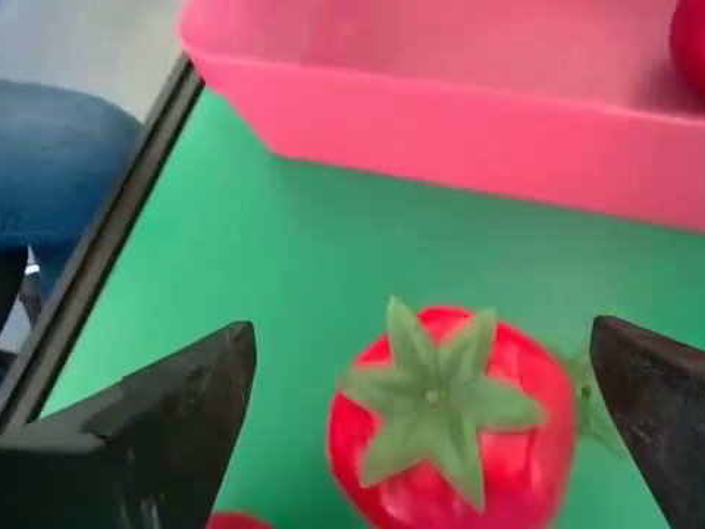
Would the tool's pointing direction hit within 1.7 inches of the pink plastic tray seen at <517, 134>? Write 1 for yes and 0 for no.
0
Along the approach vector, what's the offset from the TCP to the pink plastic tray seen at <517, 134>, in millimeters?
62 millimeters
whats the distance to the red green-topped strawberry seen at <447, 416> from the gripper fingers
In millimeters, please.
18 millimeters
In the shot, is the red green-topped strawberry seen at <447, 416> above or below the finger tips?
below
